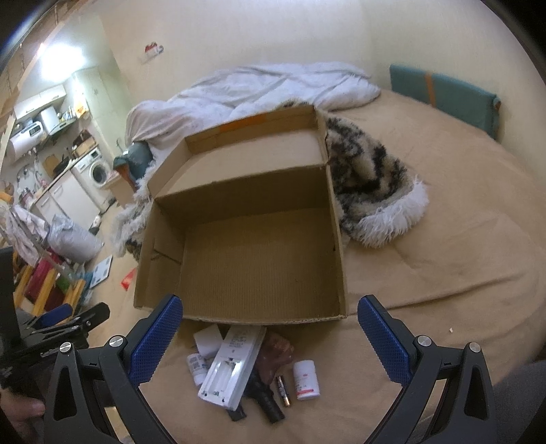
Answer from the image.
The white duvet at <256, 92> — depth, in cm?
101.6 cm
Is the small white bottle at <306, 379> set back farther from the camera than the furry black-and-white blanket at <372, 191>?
no
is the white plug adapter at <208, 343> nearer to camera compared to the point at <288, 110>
yes
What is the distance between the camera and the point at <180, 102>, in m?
1.080 m
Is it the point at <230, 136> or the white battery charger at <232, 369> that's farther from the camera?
the point at <230, 136>
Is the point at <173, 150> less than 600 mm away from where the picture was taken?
yes
